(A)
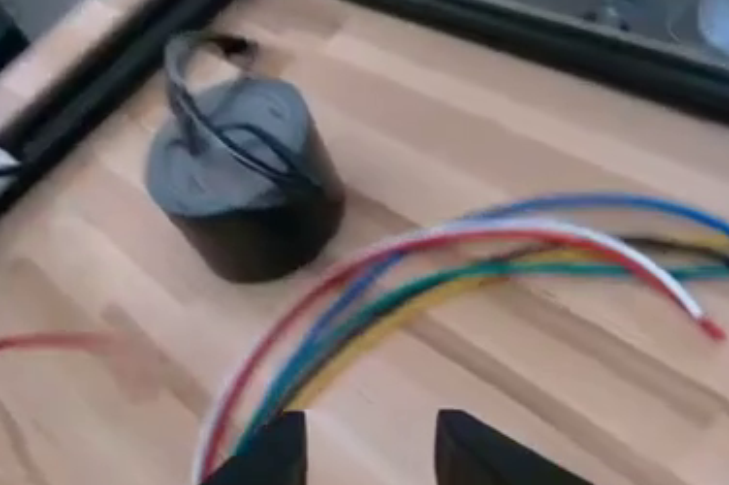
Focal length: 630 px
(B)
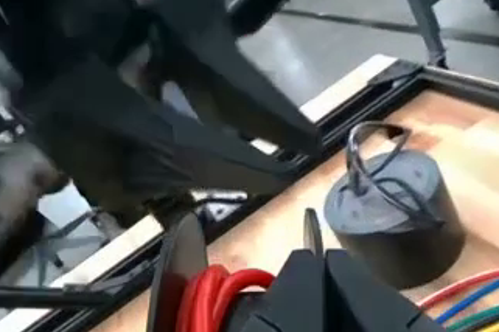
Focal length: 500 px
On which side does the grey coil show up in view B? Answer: right
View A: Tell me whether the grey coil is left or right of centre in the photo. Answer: left
